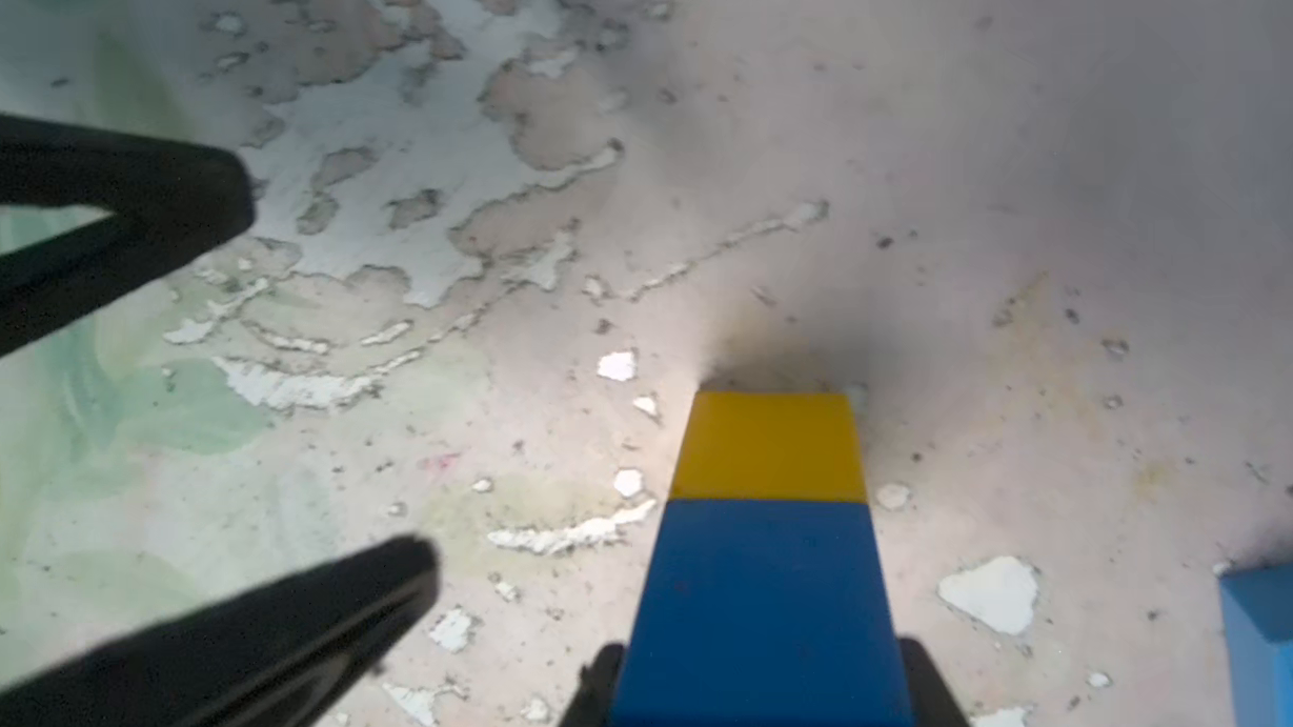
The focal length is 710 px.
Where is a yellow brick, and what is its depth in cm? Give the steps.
Location: (765, 443)
Endpoints: (681, 445), (857, 448)
Size in pixels = sqrt((857 - 681)**2 + (448 - 445)**2) = 176 px
True size ~ 3.1 cm
Distance from the camera = focal length * true size / size in pixels = 710 * 3.1 / 176 = 12.5 cm
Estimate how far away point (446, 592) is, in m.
0.165
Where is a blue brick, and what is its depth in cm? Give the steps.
Location: (758, 720)
Endpoints: (617, 687), (906, 687)
Size in pixels = 906 - 617 = 289 px
True size ~ 3.1 cm
Distance from the camera = focal length * true size / size in pixels = 710 * 3.1 / 289 = 7.6 cm
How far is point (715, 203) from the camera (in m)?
0.139
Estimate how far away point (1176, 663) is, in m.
0.156
